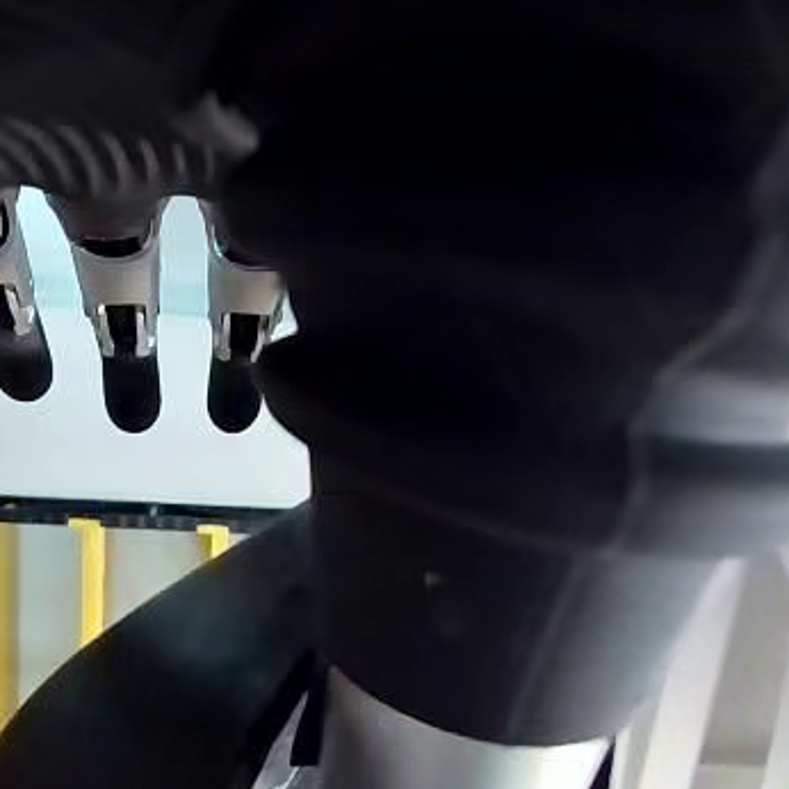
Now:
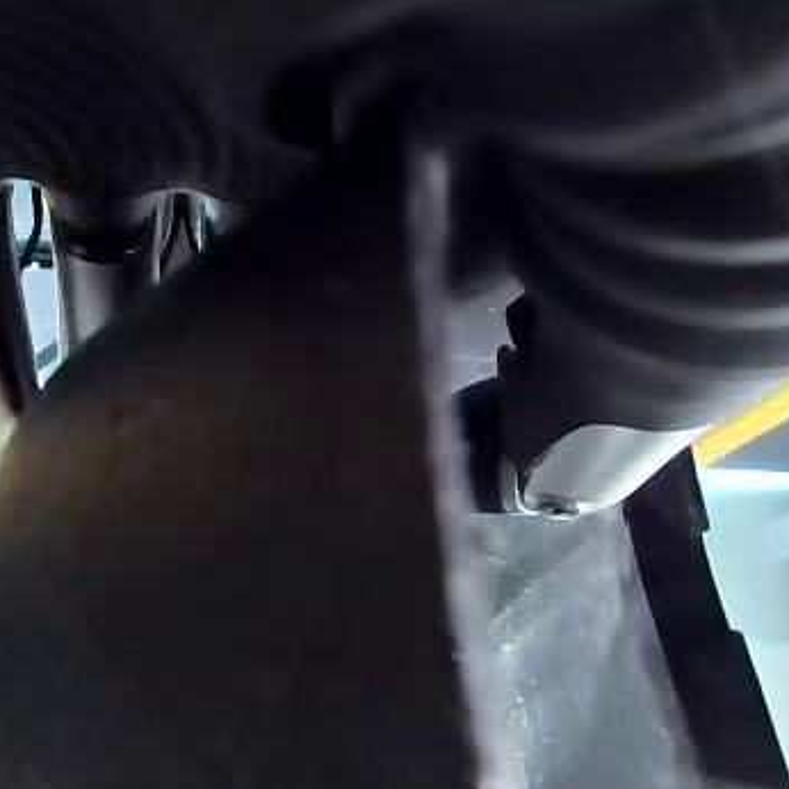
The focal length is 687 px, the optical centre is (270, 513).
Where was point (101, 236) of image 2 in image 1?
on the gripper
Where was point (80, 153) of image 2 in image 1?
on the gripper
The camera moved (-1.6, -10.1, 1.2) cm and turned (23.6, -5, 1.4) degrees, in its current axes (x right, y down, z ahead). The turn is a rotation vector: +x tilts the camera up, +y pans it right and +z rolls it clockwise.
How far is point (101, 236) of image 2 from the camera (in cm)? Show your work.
Match in image 1: it moves with the camera, so can't triangulate
Estimated depth ≈ 8.7 cm
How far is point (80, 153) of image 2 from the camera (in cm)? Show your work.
Match in image 1: it moves with the camera, so can't triangulate
Estimated depth ≈ 6.9 cm
